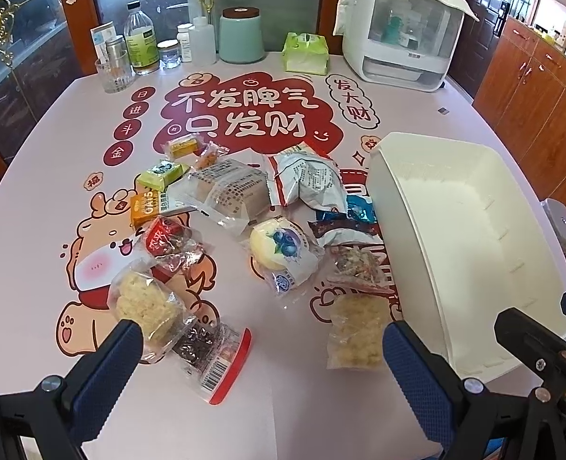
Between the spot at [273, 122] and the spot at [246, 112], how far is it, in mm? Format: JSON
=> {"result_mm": 59}
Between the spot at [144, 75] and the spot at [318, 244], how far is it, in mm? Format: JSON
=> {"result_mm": 607}
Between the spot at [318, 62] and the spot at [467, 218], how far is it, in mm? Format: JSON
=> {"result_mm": 453}
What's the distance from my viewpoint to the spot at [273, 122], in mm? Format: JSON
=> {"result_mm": 481}
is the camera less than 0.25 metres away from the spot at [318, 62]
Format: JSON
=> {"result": false}
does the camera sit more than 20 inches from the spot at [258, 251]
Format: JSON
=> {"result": false}
